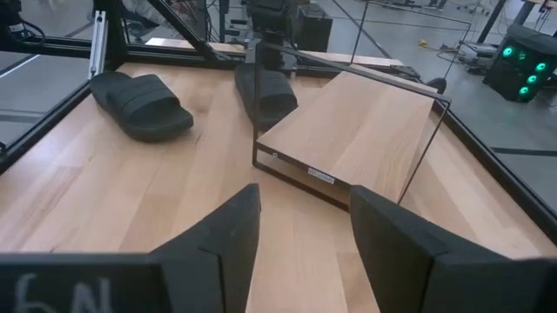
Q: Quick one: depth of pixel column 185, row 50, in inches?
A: 27.6 inches
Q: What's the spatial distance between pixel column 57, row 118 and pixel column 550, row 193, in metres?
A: 2.508 metres
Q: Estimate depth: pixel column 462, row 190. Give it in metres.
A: 0.422 metres
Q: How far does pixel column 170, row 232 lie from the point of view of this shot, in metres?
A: 0.321 metres
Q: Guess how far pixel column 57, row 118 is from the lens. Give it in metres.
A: 0.469 metres
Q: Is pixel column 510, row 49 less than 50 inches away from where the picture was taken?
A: no
